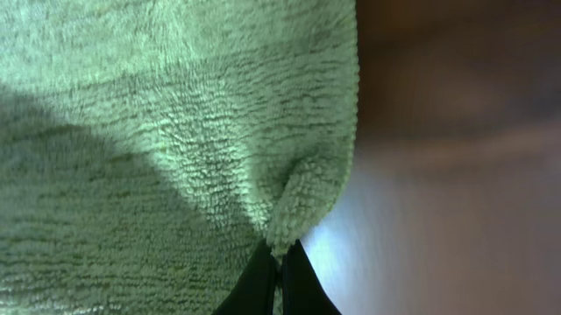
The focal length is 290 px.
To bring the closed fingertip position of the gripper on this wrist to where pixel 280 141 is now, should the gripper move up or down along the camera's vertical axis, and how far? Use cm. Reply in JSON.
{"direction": "up", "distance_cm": 4.0}

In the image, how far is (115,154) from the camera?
109 mm

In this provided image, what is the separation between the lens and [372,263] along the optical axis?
0.402 feet

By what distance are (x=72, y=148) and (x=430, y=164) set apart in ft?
0.445

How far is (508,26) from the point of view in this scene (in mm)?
82

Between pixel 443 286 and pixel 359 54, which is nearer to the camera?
pixel 359 54

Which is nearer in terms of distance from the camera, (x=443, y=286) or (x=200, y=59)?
(x=200, y=59)

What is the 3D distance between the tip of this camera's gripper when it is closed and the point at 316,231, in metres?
0.031

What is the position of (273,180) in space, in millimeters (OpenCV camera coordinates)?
(-2, 9, 105)

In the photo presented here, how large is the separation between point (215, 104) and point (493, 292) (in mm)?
136

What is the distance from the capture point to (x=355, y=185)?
0.360ft

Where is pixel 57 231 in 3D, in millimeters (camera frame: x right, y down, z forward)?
(-91, 31, 117)

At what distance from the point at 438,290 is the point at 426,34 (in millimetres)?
105

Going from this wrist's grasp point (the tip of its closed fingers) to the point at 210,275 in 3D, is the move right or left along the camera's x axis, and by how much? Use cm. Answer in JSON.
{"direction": "left", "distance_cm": 2.7}

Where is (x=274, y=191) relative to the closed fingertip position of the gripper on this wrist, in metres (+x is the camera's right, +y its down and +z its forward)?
(-0.001, -0.022, 0.011)

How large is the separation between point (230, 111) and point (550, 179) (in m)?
0.112

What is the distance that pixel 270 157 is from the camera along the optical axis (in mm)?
103

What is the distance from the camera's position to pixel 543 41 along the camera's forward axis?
82 mm

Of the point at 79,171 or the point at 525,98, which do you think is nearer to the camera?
the point at 525,98

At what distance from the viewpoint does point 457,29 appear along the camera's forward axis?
84 mm

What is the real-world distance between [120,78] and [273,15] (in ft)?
0.193

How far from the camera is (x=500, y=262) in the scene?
0.111 m

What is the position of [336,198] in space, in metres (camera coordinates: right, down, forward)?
(0.022, 0.016, 0.107)

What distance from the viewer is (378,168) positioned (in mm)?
106

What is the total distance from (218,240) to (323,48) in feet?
0.266
